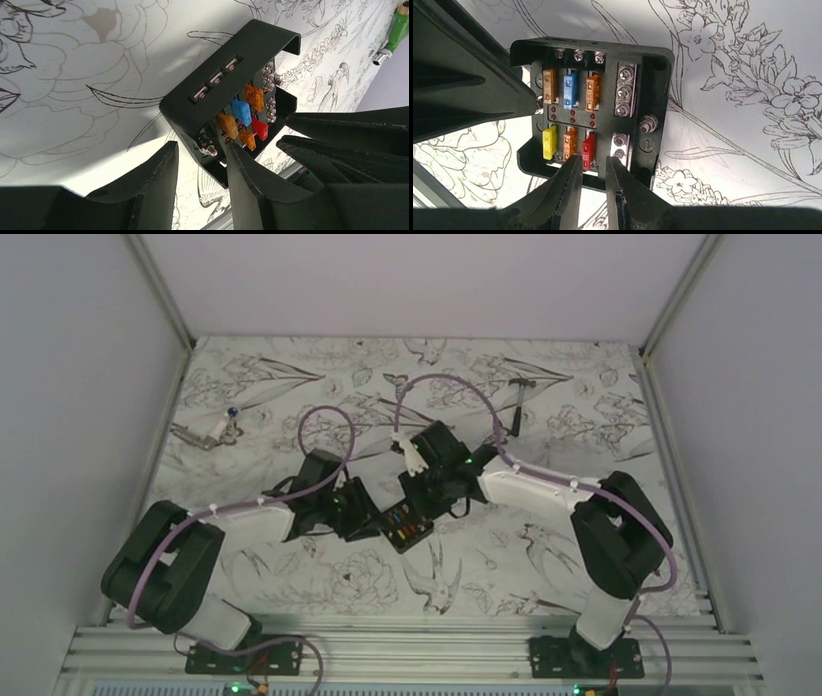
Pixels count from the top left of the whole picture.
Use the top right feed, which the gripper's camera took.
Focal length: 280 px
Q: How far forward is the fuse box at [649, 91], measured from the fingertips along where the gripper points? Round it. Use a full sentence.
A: The gripper's remaining advance to be level with the fuse box at [649, 91] is 3 centimeters.
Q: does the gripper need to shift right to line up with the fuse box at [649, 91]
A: yep
